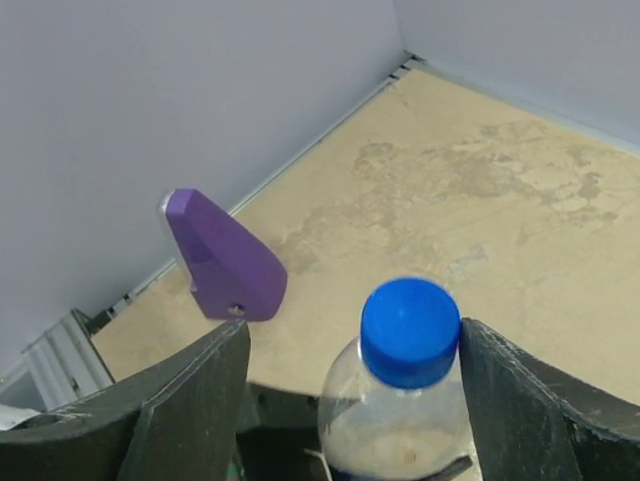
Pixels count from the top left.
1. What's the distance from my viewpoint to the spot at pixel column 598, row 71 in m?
Approximately 0.642 m.
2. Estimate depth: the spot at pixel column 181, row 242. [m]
Approximately 0.568 m.
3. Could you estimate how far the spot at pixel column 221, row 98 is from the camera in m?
Approximately 0.769 m.
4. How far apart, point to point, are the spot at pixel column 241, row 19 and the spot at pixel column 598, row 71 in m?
Approximately 0.500 m.
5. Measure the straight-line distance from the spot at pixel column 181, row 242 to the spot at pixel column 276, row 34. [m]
Approximately 0.389 m.
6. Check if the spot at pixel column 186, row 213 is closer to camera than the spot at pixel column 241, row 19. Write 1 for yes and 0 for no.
1
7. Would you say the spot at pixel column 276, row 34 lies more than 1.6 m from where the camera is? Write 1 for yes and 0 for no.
0
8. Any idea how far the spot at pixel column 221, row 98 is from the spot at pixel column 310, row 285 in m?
Approximately 0.322 m.
